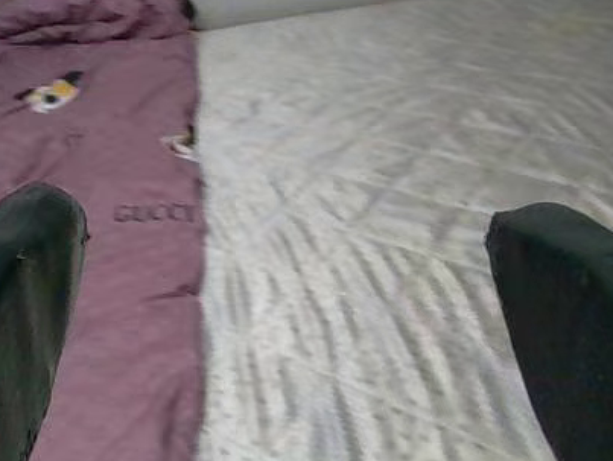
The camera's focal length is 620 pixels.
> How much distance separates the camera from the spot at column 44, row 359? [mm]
82 millimeters.
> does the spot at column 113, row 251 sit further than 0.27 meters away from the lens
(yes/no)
Yes.
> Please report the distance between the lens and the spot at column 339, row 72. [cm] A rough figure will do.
That's 105 centimeters.
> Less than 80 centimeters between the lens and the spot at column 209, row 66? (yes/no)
No.
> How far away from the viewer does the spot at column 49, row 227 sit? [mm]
It's about 81 millimeters away.
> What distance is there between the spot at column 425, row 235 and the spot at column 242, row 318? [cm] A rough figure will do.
Somewhere around 23 centimeters.
